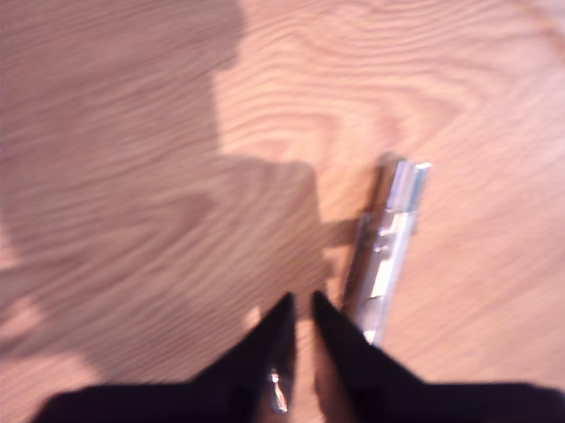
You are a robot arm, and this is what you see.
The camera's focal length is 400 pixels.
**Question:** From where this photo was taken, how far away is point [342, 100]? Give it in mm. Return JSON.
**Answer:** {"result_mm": 178}

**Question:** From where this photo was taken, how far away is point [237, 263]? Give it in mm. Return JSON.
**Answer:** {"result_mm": 171}

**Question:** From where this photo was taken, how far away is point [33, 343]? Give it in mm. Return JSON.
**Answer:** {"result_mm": 157}

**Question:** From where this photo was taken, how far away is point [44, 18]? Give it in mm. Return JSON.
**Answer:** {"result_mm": 154}

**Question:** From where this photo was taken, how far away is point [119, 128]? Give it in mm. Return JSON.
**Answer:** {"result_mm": 161}

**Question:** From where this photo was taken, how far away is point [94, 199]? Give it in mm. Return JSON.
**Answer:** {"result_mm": 160}

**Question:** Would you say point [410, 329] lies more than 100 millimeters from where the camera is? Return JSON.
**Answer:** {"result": true}

